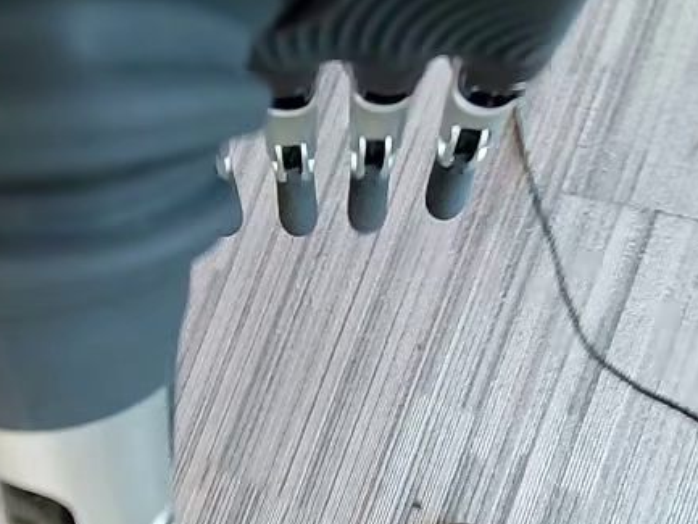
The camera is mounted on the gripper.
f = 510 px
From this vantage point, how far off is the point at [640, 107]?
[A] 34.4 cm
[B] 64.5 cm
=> B
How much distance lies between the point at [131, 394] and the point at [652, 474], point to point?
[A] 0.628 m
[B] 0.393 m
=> A
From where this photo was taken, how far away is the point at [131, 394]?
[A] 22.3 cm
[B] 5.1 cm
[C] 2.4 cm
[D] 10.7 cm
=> B
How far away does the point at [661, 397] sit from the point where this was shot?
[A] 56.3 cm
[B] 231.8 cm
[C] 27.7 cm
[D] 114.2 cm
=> A
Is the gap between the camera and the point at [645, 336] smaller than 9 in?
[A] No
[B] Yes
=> A
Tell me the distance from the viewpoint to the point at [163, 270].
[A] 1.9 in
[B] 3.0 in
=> A
